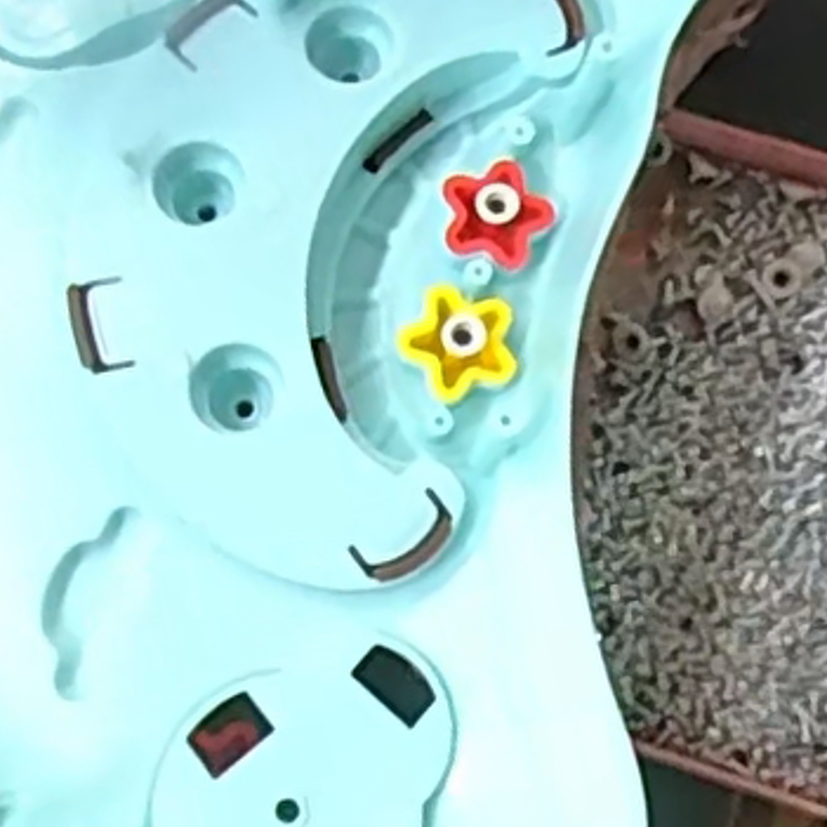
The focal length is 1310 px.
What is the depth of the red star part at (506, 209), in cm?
31.1
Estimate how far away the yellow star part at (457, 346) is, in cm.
30.2
